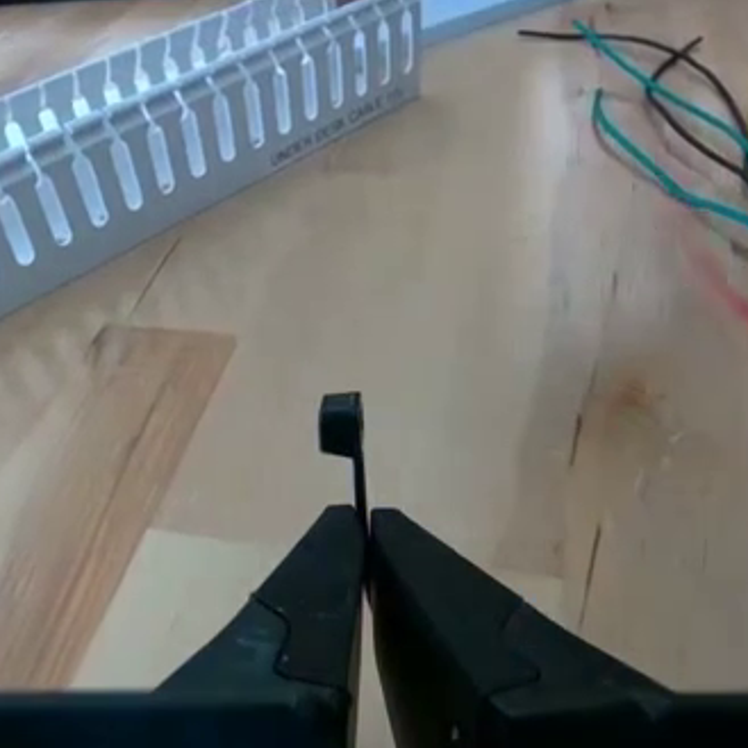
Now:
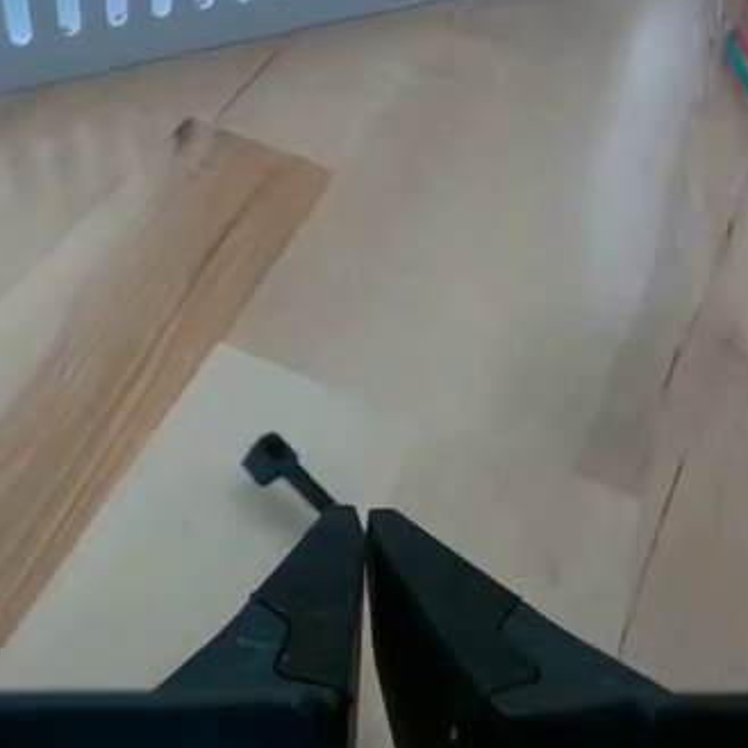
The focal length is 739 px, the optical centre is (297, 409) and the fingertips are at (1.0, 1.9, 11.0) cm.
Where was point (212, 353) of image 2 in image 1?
[143, 541]
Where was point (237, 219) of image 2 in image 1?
[154, 406]
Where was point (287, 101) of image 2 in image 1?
[187, 285]
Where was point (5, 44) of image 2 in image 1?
out of view
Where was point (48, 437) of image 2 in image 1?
[5, 659]
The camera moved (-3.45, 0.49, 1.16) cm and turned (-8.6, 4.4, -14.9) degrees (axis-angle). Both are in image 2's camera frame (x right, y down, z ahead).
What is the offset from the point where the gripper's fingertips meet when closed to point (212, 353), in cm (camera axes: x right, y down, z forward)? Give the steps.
Same point in image 1: (143, 541)
Lens distortion: small
With the camera's turn undone = (143, 541) rotated by (8.6, -4.4, 14.9) degrees = (70, 380)
Shift in x = 70 - 212 = -142 px
Pixels from centre = 70 - 297 = -227 px
Depth = (focal length * move right - pixels from centre * move ahead) / shift = (739 * (-3.45) - (-227) * 1.16) / (-142) = (-2549.55 - (-263.32)) / (-142) = -2286.23 / (-142) = 16.1 cm
Right of the camera = (x - centre x) * depth / focal length = (212 - 297) * 16.1 / 739 = -1.9 cm
Down from the camera = (y - centre y) * depth / focal length = (353 - 409) * 16.1 / 739 = -1.2 cm
Offset = (right, down, depth) - fingertips = (-1.9, -1.2, 16.1) - (1.0, 1.9, 11.0) = (-2.9, -3.1, 5.1) cm
Between the fingers? no
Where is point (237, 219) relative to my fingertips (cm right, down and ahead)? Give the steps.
Same point in image 1: (154, 406)
Lens distortion: small
With the camera's turn undone = (154, 406) rotated by (8.6, -4.4, 14.9) degrees = (112, 249)
Shift in x = 112 - 237 = -125 px
Pixels from centre = 112 - 297 = -185 px
Depth = (focal length * move right - pixels from centre * move ahead) / shift = (739 * (-3.45) - (-185) * 1.16) / (-125) = (-2549.55 - (-214.6)) / (-125) = -2334.95 / (-125) = 18.7 cm
Right of the camera = (x - centre x) * depth / focal length = (237 - 297) * 18.7 / 739 = -1.5 cm
Down from the camera = (y - centre y) * depth / focal length = (219 - 409) * 18.7 / 739 = -4.8 cm
Offset = (right, down, depth) - fingertips = (-1.5, -4.8, 18.7) - (1.0, 1.9, 11.0) = (-2.5, -6.7, 7.7) cm
Between the fingers? no
